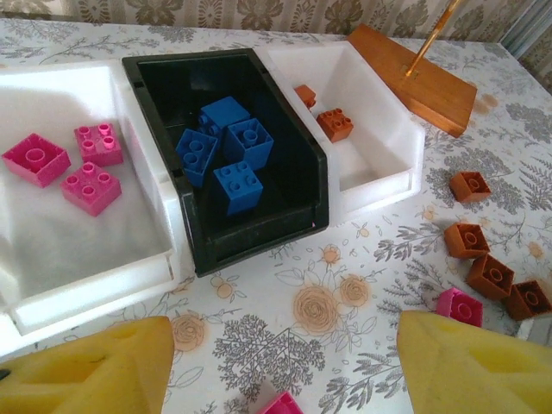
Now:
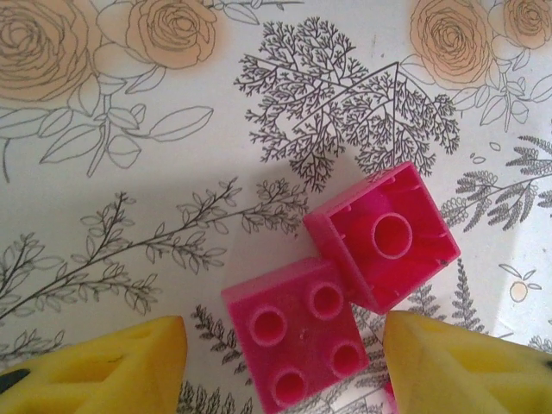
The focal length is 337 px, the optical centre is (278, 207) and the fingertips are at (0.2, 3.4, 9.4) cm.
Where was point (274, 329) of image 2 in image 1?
out of view
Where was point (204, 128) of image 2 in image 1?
[199, 377]
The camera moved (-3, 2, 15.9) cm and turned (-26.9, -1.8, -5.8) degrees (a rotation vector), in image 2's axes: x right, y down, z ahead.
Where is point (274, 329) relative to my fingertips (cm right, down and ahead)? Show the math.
In image 1: out of view, so can't triangulate
Estimated depth ≈ 8.3 cm
Right of the camera = (x - centre x) · depth / focal length = (274 - 278) · 8.3 / 337 = -0.1 cm
Down from the camera = (y - centre y) · depth / focal length = (329 - 207) · 8.3 / 337 = 3.0 cm
From the fingertips = (right, down, depth) - fingertips = (-0.1, 3.0, 8.3) - (0.2, 3.4, 9.4) = (-0.3, -0.4, -1.1) cm
Between the fingers? yes
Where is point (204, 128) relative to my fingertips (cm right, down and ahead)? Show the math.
In image 1: (199, 377)
Lens distortion: small
Corrected for the turn = (199, 377) rotated by (26.9, 1.8, 5.8) degrees = (210, 199)
Shift in y = 199 - 128 = 71 px
Pixels from centre = 199 - 207 = -8 px
Depth = (focal length · move down - pixels from centre · move ahead) / shift = (337 · 2 - (-8) · 15.9) / 71 = (674 - (-127.2)) / 71 = 801.2 / 71 = 11.3 cm
Right of the camera = (x - centre x) · depth / focal length = (204 - 278) · 11.3 / 337 = -2.5 cm
Down from the camera = (y - centre y) · depth / focal length = (128 - 207) · 11.3 / 337 = -2.6 cm
From the fingertips = (right, down, depth) - fingertips = (-2.5, -2.6, 11.3) - (0.2, 3.4, 9.4) = (-2.7, -6.0, 1.9) cm
Between the fingers? no
